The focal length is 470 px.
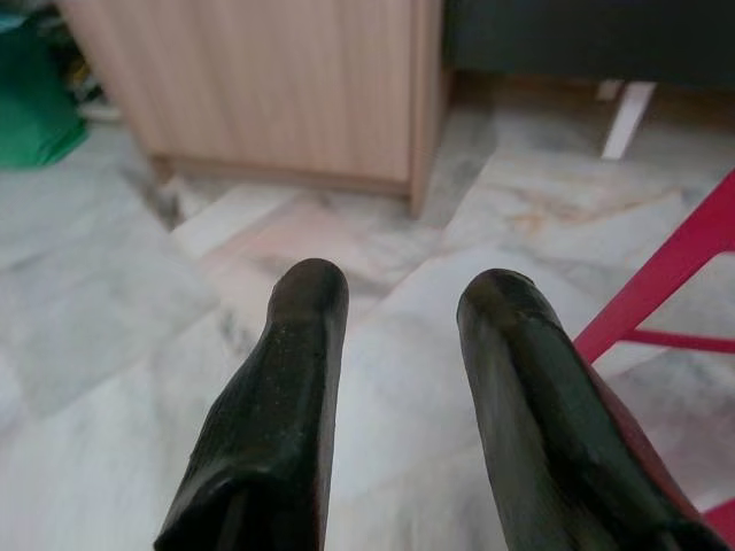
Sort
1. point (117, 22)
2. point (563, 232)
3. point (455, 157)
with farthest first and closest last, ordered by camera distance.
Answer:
point (455, 157), point (563, 232), point (117, 22)

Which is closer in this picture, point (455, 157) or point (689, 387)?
point (689, 387)

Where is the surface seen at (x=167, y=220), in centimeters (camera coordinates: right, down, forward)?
(-42.2, -11.6, 95.5)

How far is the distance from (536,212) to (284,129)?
51.5 centimetres

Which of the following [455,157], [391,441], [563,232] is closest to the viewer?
[391,441]

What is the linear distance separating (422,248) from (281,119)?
344mm

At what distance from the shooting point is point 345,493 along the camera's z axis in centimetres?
61.4

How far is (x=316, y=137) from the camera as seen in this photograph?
83.2 cm

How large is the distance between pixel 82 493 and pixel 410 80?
0.752m

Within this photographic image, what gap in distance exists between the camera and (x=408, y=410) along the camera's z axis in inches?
26.92

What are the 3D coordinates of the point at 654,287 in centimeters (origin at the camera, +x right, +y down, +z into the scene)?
(27.0, 1.0, 44.3)

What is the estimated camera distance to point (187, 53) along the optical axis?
2.521 ft

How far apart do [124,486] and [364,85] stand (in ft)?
2.235

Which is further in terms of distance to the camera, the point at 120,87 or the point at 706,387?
the point at 120,87

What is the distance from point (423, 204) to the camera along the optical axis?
3.085 ft

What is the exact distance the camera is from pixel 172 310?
2.676ft

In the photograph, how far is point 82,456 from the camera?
664 mm

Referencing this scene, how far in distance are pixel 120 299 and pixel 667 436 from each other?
910 mm

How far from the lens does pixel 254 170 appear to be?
37.01 inches

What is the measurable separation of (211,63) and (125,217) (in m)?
0.393

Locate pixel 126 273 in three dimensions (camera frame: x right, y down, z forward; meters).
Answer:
(-0.461, -0.007, 0.871)

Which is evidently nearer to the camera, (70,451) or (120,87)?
(70,451)

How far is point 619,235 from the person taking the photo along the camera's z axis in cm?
88.0
